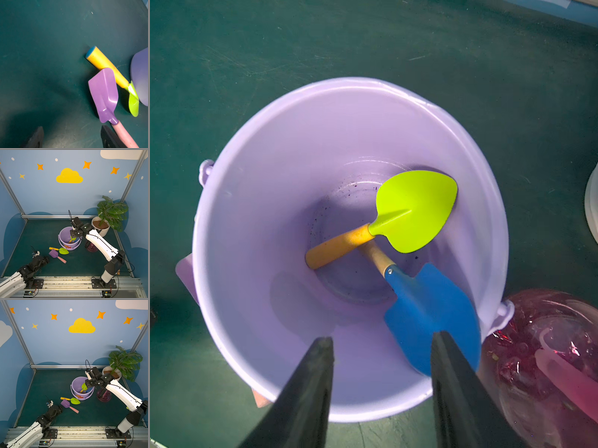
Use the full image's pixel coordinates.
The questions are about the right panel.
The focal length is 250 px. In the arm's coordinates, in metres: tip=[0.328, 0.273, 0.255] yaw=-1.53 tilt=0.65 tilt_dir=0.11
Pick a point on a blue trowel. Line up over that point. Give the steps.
Blue trowel: at (431, 306)
Spot straight below the gripper: (382, 288)
Gap right in the picture ≈ 0.036 m
Gap up in the picture ≈ 0.004 m
Picture right, in the arm's axes = (cos(yaw), sin(yaw)) = (cos(-1.53), sin(-1.53)) = (0.041, -0.999)
Picture up, in the arm's axes = (-sin(yaw), cos(yaw)) = (0.999, 0.041)
Move = gap right × picture right + gap up × picture up = 0.036 × (0.041, -0.999) + 0.004 × (0.999, 0.041) = (0.005, -0.036) m
New position = tip + move = (0.328, 0.273) + (0.005, -0.036) = (0.333, 0.237) m
Length of the move = √(0.005² + (-0.036)²) = 0.036 m
Lined up already (within 0.02 m)? 0.036 ≥ 0.02, so no
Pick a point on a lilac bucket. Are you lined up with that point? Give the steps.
Lilac bucket: at (228, 217)
Spot straight below the gripper: (382, 288)
Gap right in the picture ≈ -0.113 m
Gap up in the picture ≈ 0.063 m
Picture right, in the arm's axes = (cos(yaw), sin(yaw)) = (cos(-1.53), sin(-1.53)) = (0.041, -0.999)
Picture up, in the arm's axes = (-sin(yaw), cos(yaw)) = (0.999, 0.041)
Move = gap right × picture right + gap up × picture up = -0.113 × (0.041, -0.999) + 0.063 × (0.999, 0.041) = (0.058, 0.115) m
New position = tip + move = (0.328, 0.273) + (0.058, 0.115) = (0.386, 0.388) m
Length of the move = √(0.058² + 0.115²) = 0.129 m
Lined up (within 0.02 m)? 0.129 ≥ 0.02, so no
